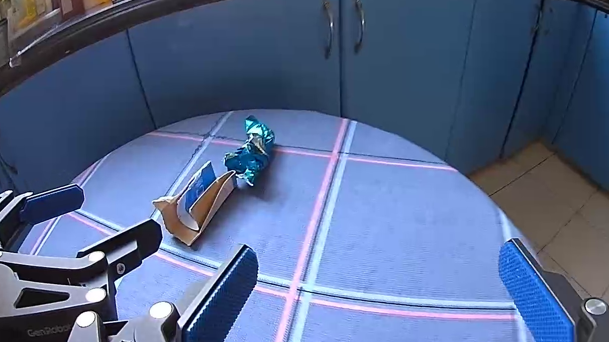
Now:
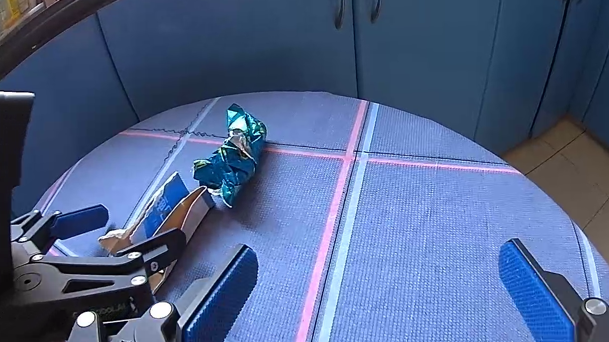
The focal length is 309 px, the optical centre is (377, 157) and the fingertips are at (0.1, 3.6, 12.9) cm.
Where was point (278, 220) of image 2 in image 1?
[282, 196]
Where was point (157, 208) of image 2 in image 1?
[196, 185]
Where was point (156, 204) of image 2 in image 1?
[195, 182]
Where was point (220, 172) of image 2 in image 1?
[245, 161]
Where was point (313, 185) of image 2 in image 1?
[307, 174]
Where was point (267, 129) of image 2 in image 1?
[275, 135]
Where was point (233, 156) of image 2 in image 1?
[253, 152]
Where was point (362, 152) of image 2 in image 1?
[343, 153]
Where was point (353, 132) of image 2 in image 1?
[337, 138]
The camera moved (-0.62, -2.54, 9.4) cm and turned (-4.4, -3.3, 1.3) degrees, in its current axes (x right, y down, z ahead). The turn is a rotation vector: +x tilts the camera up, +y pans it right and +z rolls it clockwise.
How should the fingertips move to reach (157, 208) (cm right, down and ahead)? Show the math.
Match in image 1: (196, 185)
Lens distortion: too large to triangulate
Depth by eye ≈ 16.6 cm
Right of the camera ≈ -14.7 cm
Down from the camera ≈ 3.4 cm
From the fingertips = (right, down, depth) − fingertips = (-14.7, 3.4, 16.6) − (0.1, 3.6, 12.9) = (-14.8, -0.2, 3.7) cm
Between the fingers? no
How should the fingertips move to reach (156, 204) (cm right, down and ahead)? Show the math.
Match in image 1: (195, 182)
Lens distortion: too large to triangulate
Depth by eye ≈ 16.6 cm
Right of the camera ≈ -14.8 cm
Down from the camera ≈ 3.1 cm
From the fingertips = (right, down, depth) − fingertips = (-14.8, 3.1, 16.6) − (0.1, 3.6, 12.9) = (-14.9, -0.5, 3.7) cm
Between the fingers? no
